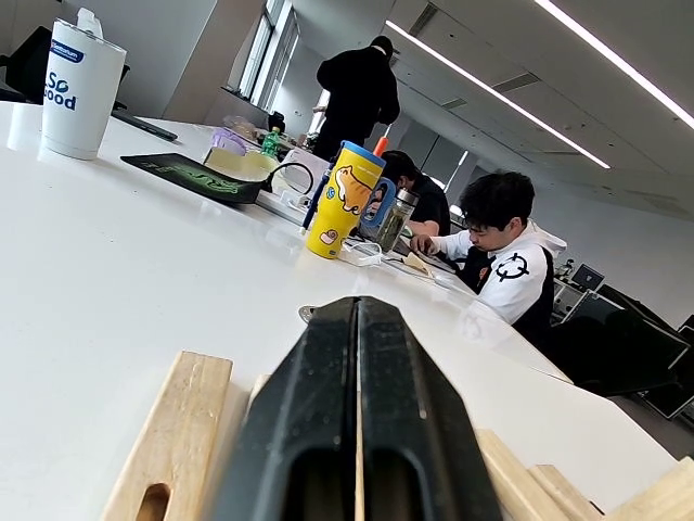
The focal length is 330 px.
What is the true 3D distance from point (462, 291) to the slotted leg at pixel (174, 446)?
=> 908mm
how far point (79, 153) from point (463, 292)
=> 897mm
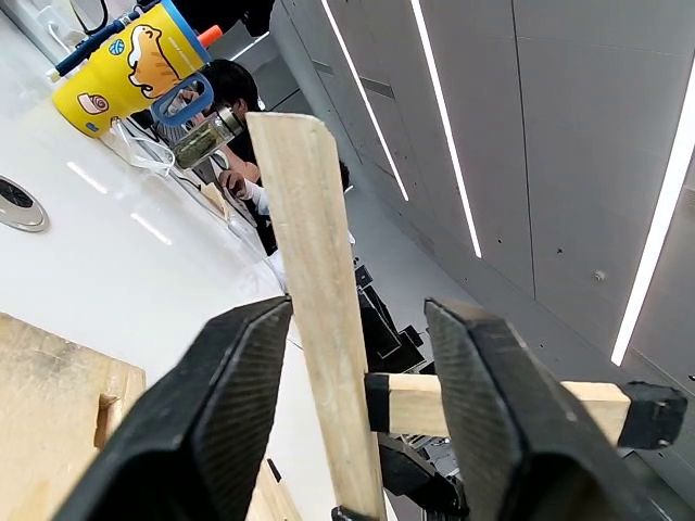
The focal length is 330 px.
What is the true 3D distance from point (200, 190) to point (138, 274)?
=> 539mm
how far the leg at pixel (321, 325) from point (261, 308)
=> 32mm
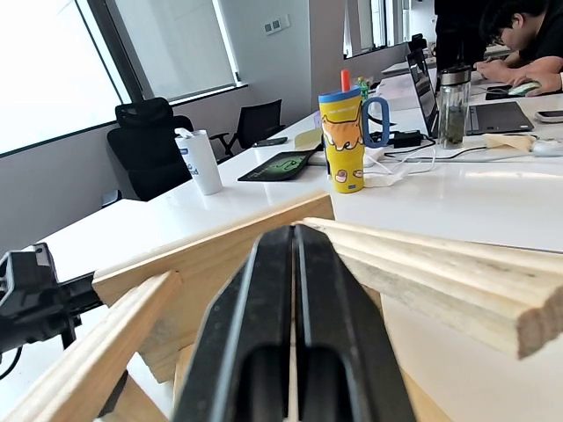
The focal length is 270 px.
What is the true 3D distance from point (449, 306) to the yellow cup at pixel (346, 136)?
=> 500mm
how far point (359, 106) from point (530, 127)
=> 499mm
